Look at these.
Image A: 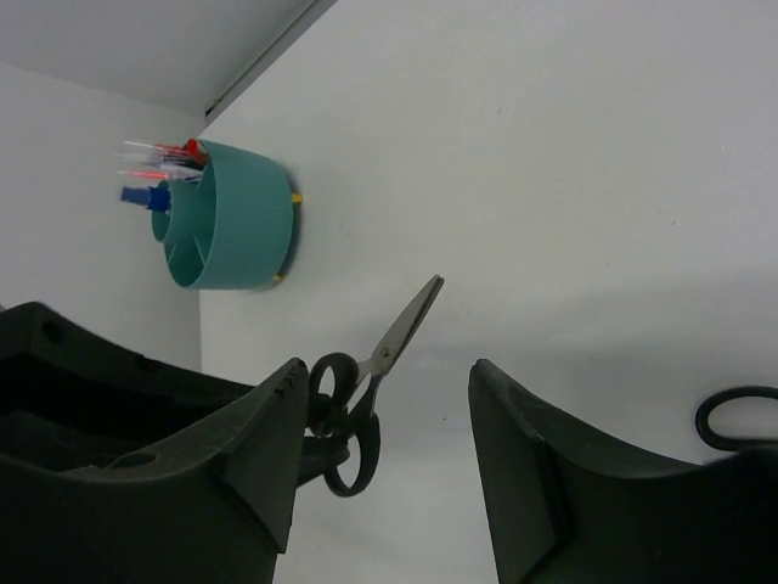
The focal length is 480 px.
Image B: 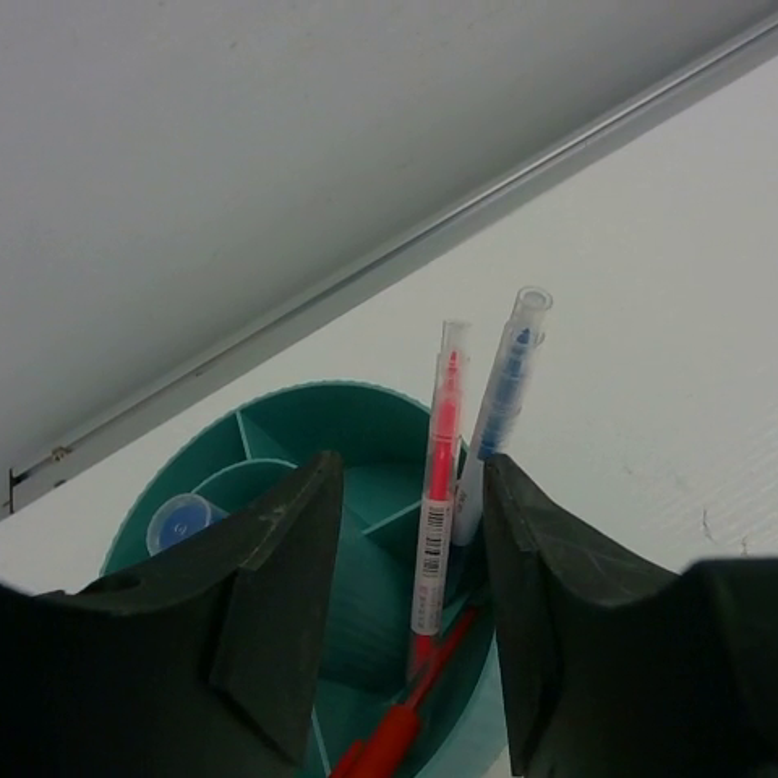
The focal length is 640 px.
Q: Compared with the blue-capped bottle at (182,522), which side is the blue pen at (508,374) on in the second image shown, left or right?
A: right
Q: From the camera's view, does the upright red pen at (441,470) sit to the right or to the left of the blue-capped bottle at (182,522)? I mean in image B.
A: right
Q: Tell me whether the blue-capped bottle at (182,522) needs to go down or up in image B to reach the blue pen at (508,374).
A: up
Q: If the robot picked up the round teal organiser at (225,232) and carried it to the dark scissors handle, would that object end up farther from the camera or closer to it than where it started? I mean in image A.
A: closer
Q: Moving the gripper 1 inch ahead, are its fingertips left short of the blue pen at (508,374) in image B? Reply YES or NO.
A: NO
